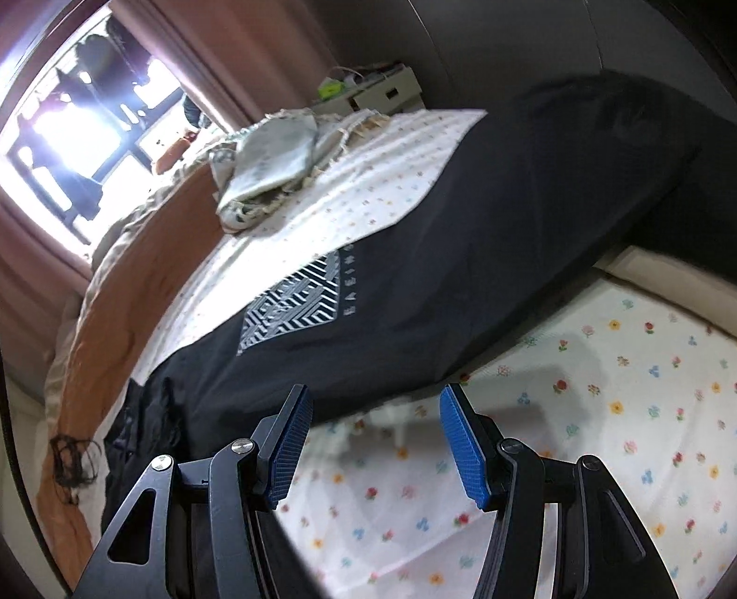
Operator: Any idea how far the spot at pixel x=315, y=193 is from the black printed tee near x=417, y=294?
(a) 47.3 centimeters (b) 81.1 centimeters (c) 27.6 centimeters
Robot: (c)
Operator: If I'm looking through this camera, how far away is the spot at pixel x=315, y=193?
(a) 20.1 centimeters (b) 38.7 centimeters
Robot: (b)
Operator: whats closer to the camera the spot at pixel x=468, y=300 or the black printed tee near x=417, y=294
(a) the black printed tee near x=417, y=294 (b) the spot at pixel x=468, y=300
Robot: (b)
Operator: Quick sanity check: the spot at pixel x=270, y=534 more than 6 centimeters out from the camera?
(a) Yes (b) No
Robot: (a)
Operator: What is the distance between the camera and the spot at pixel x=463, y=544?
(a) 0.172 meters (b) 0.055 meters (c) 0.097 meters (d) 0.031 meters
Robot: (c)
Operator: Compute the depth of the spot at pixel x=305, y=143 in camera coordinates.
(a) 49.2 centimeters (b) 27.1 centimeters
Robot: (a)
